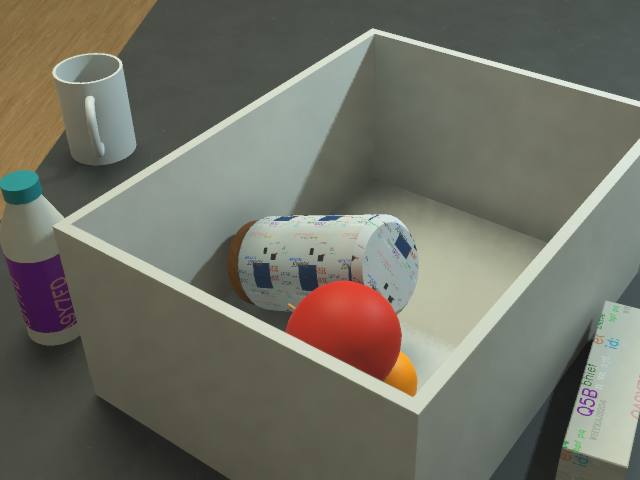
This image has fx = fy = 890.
<question>Is the camera closer to the mug located at x=95, y=108 than to the bottle located at x=36, y=260? Write 1 for yes and 0 for no.</question>
<answer>0</answer>
<question>Is the camera closer to the point at x=239, y=245 than to the point at x=507, y=476? Write 1 for yes and 0 for no.</question>
<answer>0</answer>
<question>Is the camera closer to the jar located at x=321, y=256 than to the point at x=449, y=84? Write 1 for yes and 0 for no.</question>
<answer>1</answer>
<question>Is the camera closer to the point at x=153, y=345 than to the point at x=233, y=126? Write 1 for yes and 0 for no.</question>
<answer>1</answer>
<question>Please tell me the depth of the point at x=625, y=249 as seen from the camera. Round it.</question>
<answer>Its depth is about 75 cm.</answer>
<question>How far is the point at x=626, y=195 from where the picture was taken? Round it.</question>
<answer>I'd estimate 69 cm.</answer>
